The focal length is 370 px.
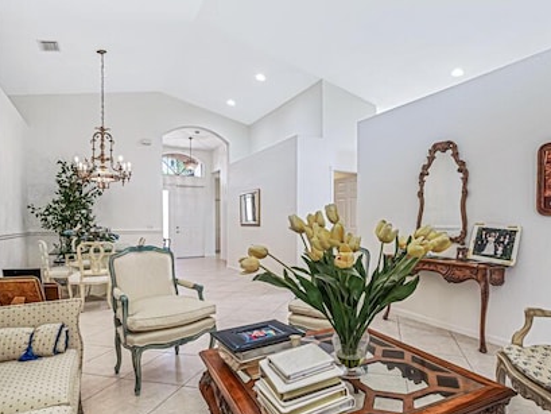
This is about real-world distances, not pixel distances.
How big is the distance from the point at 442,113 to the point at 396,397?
3289mm

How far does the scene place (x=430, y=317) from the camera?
393 centimetres

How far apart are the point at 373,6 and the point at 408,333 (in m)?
3.63

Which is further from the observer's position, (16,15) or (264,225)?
(264,225)

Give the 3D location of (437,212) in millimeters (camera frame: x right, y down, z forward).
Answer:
(1762, 64, 3893)

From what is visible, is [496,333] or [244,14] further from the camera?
[244,14]

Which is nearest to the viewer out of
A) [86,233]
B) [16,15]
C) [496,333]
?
[496,333]

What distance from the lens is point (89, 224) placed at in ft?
22.7

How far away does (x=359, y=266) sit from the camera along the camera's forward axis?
146 centimetres

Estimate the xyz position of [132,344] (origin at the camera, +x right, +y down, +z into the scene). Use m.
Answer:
(-0.96, 0.94, 2.52)

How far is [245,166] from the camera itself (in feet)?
26.4

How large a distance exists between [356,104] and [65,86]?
5.48 meters

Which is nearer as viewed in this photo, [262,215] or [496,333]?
[496,333]

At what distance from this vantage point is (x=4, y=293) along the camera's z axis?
281 cm

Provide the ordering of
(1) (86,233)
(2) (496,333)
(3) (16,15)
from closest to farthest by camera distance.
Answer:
(2) (496,333)
(3) (16,15)
(1) (86,233)

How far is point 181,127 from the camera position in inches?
330

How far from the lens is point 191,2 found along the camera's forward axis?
5049 millimetres

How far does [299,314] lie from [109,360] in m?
1.62

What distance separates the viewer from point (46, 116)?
7.48 m

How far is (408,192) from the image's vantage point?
427cm

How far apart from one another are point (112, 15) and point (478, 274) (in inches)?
216

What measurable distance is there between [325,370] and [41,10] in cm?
579

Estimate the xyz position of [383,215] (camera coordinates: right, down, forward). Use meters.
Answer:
(1.39, 0.11, 4.65)
